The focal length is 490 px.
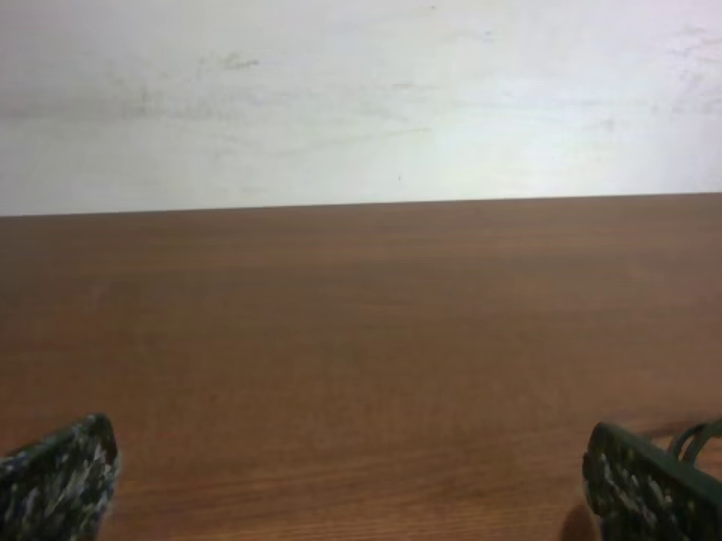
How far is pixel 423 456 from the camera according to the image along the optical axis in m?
0.295

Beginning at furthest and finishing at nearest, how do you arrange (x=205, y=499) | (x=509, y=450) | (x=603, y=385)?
(x=603, y=385) > (x=509, y=450) > (x=205, y=499)

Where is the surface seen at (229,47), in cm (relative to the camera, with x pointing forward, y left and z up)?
(51.5, 13.9, 23.6)

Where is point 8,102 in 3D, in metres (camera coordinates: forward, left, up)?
(0.515, 0.376, 0.179)

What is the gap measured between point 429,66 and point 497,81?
84 mm

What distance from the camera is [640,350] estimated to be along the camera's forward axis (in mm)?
384

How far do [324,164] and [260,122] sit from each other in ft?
0.287

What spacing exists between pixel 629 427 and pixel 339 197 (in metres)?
0.410

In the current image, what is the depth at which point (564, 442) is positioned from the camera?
0.306 meters

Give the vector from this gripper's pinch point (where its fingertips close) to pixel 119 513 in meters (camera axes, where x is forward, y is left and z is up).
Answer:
(0.165, 0.129, -0.097)

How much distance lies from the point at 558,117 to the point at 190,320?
0.488m

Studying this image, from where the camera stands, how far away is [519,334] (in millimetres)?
399

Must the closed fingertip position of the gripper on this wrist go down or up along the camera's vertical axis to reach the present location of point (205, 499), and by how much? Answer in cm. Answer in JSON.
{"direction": "down", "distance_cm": 9.3}

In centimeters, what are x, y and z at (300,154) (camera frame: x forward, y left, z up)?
(58.1, 7.2, 13.8)

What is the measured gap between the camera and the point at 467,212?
60.4 centimetres

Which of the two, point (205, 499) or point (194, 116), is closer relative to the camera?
point (205, 499)

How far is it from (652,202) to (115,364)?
65.9cm

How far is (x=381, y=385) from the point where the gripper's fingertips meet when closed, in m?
0.256

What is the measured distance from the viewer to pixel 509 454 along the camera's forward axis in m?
0.298

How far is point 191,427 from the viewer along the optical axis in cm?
31.2

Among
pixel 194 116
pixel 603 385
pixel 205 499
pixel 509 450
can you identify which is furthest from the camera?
pixel 194 116

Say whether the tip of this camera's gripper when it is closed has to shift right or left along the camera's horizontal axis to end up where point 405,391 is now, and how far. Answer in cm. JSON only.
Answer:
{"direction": "right", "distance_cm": 3.2}

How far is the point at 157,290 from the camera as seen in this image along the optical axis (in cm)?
44.4

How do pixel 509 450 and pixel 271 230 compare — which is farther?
pixel 271 230

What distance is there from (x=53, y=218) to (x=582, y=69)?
649 millimetres

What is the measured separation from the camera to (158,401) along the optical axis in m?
0.329

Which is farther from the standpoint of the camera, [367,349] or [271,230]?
[271,230]
